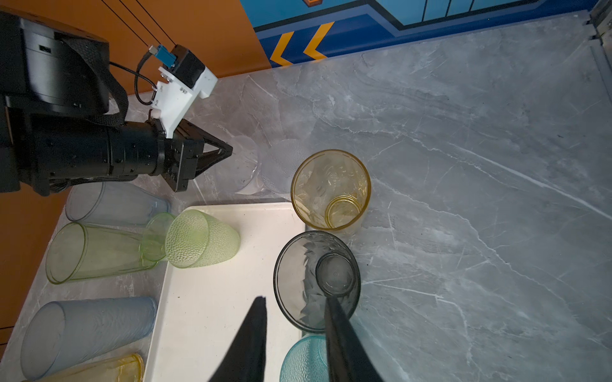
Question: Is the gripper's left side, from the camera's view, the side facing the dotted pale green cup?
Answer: yes

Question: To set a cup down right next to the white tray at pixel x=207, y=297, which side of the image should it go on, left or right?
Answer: left

